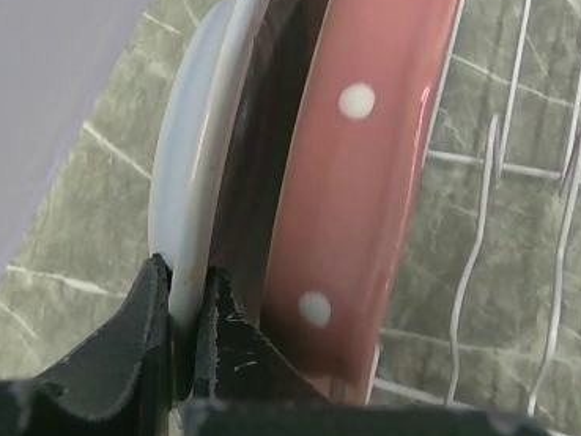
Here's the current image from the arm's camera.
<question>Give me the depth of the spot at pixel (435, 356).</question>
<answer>Roughly 11.2 inches.</answer>
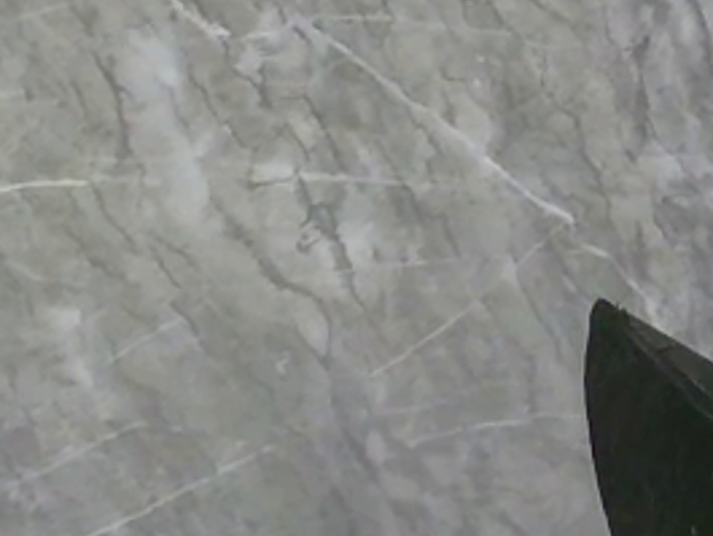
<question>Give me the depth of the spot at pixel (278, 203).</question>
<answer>Roughly 10.7 inches.</answer>
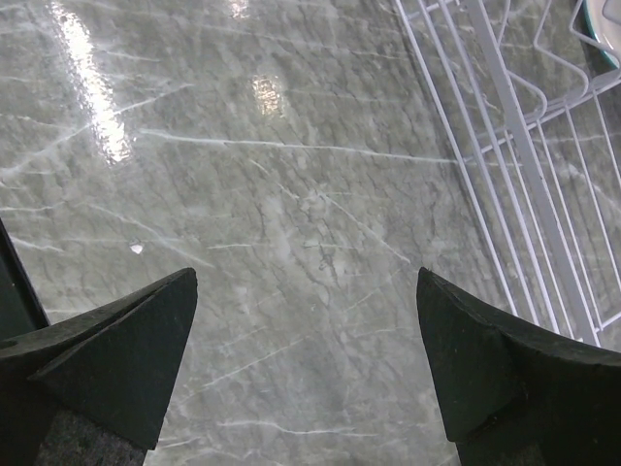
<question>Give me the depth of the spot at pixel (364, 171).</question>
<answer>Roughly 11.7 inches.</answer>
